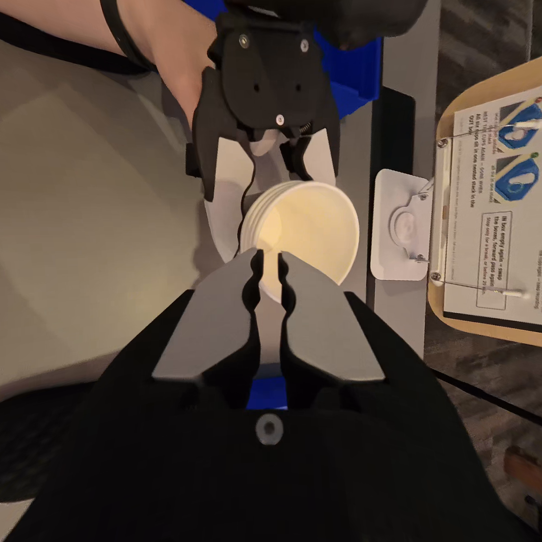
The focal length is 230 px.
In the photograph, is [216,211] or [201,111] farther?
[216,211]

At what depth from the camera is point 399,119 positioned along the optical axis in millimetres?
475

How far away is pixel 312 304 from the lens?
0.088 meters

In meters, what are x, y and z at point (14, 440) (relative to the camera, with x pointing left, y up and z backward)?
(0.298, -0.197, -0.264)

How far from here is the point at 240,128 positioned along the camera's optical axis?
0.513 feet

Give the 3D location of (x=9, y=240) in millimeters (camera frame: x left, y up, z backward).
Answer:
(309, 36, -269)

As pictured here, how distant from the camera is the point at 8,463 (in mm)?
263

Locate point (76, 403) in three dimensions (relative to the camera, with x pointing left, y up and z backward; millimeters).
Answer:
(242, -165, -284)

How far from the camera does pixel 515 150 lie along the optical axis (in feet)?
0.927

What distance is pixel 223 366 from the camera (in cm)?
6.5

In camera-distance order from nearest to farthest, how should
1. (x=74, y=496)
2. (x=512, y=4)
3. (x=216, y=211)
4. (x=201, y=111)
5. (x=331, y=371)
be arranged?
1. (x=74, y=496)
2. (x=331, y=371)
3. (x=201, y=111)
4. (x=216, y=211)
5. (x=512, y=4)

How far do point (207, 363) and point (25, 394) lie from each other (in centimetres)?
37.3

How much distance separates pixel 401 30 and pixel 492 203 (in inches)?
12.56

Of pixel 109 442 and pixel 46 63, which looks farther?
pixel 46 63

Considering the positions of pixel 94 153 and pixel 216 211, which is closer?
pixel 216 211

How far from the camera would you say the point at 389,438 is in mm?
47

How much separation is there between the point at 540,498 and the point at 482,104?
3988 mm

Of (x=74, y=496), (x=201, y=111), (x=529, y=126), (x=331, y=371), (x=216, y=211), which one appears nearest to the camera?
(x=74, y=496)

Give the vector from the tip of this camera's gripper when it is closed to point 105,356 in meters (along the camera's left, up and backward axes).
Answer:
(0.224, -0.127, -0.167)

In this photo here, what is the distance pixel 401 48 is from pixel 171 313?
68.1cm

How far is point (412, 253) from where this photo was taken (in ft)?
1.631

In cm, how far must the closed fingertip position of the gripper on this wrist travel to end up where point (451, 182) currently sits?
33.6

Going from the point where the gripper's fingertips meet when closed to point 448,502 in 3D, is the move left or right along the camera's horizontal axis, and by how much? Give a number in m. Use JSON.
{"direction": "right", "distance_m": 0.032}

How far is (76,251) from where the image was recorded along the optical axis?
293mm

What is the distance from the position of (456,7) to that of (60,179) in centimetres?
266.5

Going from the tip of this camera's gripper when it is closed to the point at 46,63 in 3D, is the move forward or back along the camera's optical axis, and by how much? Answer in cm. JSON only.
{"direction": "forward", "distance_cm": 13.0}

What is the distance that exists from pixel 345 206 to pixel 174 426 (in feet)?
0.526
